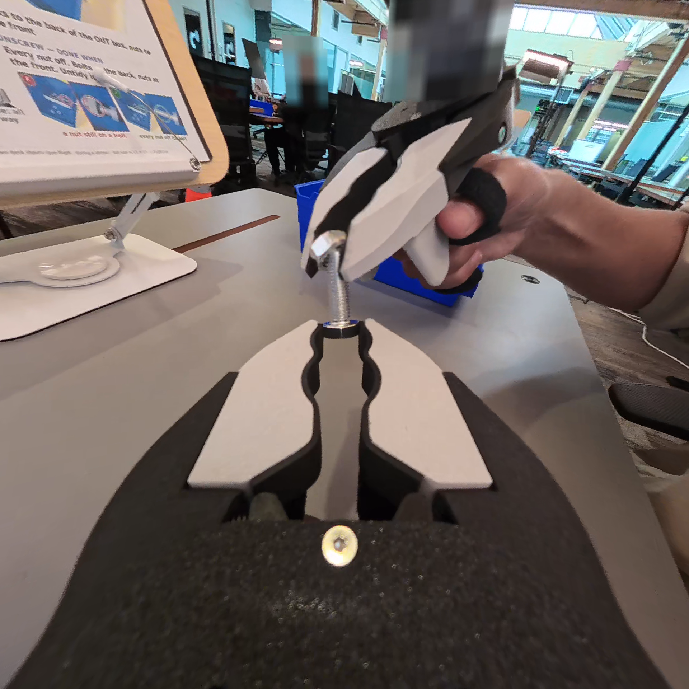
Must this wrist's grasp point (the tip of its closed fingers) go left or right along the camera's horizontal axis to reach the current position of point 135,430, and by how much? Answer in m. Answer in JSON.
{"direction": "left", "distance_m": 0.151}

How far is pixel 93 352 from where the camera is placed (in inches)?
10.24

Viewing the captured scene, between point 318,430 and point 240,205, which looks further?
point 240,205

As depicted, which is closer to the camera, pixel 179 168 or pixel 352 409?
pixel 352 409

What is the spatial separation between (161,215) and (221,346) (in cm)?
39.3

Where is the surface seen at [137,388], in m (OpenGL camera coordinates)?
(-0.171, -0.036, -0.238)

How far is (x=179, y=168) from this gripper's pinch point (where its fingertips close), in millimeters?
277

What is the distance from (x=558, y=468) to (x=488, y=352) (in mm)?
148

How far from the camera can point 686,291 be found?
24.4 centimetres

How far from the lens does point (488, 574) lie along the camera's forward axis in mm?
46

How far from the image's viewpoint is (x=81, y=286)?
12.82 inches

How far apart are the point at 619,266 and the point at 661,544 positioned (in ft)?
0.697

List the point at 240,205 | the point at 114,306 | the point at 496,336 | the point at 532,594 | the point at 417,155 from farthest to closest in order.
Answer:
the point at 240,205 → the point at 496,336 → the point at 114,306 → the point at 417,155 → the point at 532,594

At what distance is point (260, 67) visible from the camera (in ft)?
10.735

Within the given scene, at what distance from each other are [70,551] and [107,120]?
33.6cm

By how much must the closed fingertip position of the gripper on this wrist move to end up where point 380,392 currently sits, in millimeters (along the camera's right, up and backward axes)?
(12, -24, 57)

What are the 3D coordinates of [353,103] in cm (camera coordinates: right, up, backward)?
(6.3, 171.8, -206.3)

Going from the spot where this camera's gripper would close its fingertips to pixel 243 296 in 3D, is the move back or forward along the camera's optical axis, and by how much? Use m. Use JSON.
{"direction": "forward", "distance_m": 0.222}

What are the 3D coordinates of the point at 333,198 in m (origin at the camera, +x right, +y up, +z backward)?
(-0.006, 0.072, -0.144)

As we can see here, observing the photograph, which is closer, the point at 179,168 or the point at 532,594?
the point at 532,594

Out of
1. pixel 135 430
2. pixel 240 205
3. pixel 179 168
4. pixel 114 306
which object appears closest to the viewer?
pixel 135 430

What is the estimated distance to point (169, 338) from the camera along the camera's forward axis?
0.288m

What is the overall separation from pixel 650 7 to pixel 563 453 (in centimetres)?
754.3

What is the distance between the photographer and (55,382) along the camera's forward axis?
231 millimetres

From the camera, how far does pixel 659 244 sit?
23.8cm

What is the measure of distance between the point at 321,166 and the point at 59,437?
16.737ft

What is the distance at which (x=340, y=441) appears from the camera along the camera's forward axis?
0.230 m
